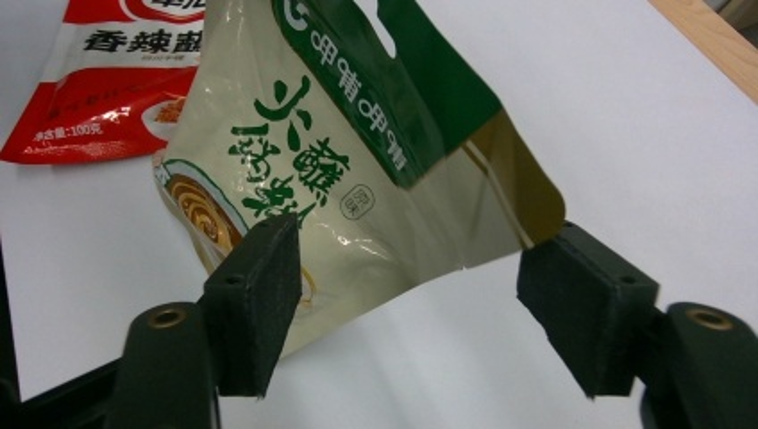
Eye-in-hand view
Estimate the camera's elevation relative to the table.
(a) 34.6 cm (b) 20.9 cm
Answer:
b
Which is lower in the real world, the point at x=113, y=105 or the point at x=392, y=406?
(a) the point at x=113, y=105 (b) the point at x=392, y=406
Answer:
b
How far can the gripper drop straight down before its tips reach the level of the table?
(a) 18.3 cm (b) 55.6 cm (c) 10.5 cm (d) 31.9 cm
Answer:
c
